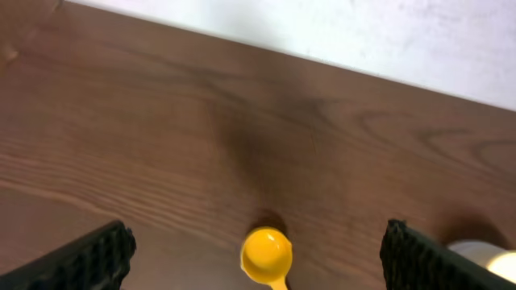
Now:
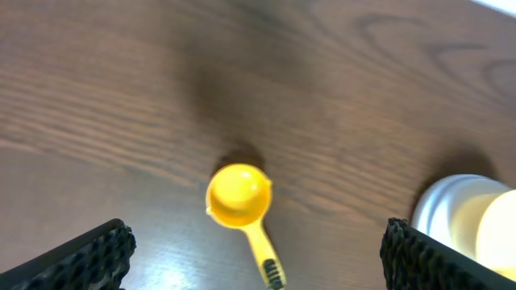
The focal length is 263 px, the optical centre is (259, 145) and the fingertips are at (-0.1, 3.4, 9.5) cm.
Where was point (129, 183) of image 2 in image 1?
[180, 243]
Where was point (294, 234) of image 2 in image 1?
out of view
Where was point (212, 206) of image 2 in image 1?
[245, 264]
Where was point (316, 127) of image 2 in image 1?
[328, 199]
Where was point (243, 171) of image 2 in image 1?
[269, 234]
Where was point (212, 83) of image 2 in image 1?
[245, 166]
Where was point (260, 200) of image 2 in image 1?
[283, 260]
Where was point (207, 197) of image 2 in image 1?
[241, 257]
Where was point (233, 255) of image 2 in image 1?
out of view
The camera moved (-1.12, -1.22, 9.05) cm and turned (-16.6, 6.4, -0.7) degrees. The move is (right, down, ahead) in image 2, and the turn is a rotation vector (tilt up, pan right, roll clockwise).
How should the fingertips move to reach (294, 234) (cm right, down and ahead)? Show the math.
In image 1: out of view, so can't triangulate
Depth by eye ~ 30.1 cm
Right of the camera = (x - centre x) * depth / focal length = (294 - 259) * 30.1 / 263 = 4.0 cm
Down from the camera = (y - centre y) * depth / focal length = (234 - 145) * 30.1 / 263 = 10.2 cm
Offset = (right, down, depth) - fingertips = (4.0, 10.2, 30.1) - (-0.1, 3.4, 9.5) = (4.1, 6.8, 20.6) cm
Between the fingers? no
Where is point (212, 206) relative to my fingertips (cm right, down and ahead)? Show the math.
In image 1: (245, 264)
Lens distortion: small, but the point shifts too little to triangulate reliably
Depth by eye ~ 26.7 cm
Right of the camera = (x - centre x) * depth / focal length = (212 - 259) * 26.7 / 263 = -4.8 cm
Down from the camera = (y - centre y) * depth / focal length = (206 - 145) * 26.7 / 263 = 6.2 cm
Offset = (right, down, depth) - fingertips = (-4.8, 6.2, 26.7) - (-0.1, 3.4, 9.5) = (-4.7, 2.8, 17.2) cm
Between the fingers? no
